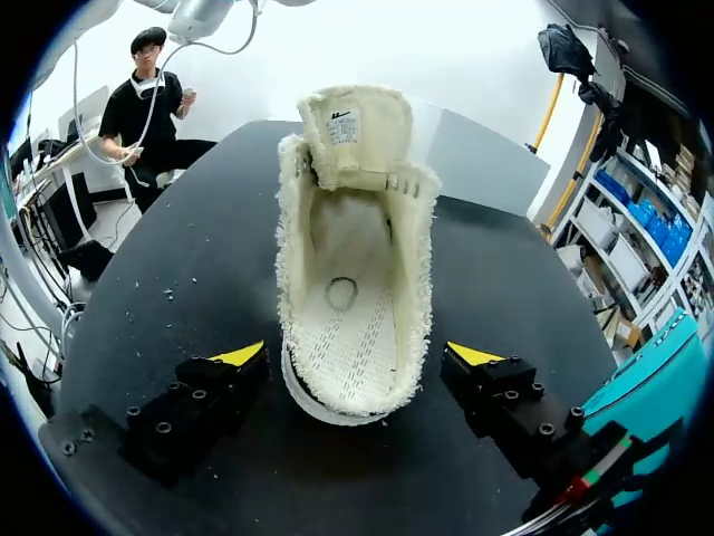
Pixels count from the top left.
| viewer distance to the sneaker located at 351,257 | 7.7 in. |
| distance from point 375,264 to the sneaker located at 351,257 | 0.8 in. |
| foreground pick, point 446,169 vs point 269,334 | Point 269,334. |
| nearest pick (point 375,264, point 227,299) | Point 227,299. |
| point 475,364-point 189,297 closer to camera | Point 475,364. |
| point 312,277 distance from viewpoint | 6.7 in. |
